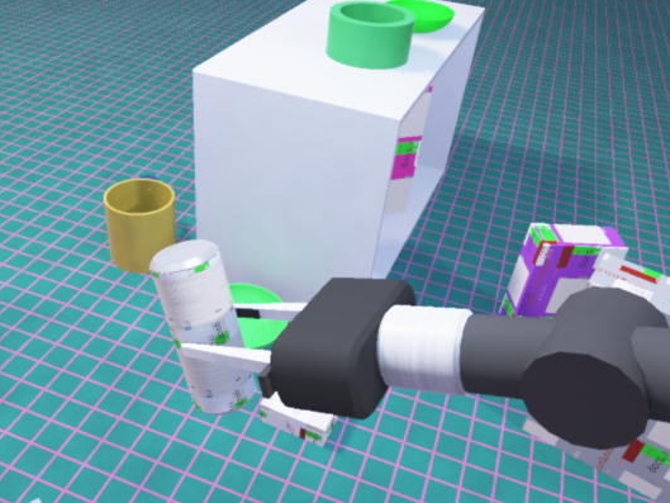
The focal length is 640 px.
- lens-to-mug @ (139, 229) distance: 79.8 centimetres.
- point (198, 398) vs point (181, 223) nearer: Point (198, 398).
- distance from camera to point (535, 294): 72.3 centimetres.
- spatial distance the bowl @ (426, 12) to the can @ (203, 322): 62.2 centimetres.
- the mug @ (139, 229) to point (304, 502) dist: 39.8 centimetres.
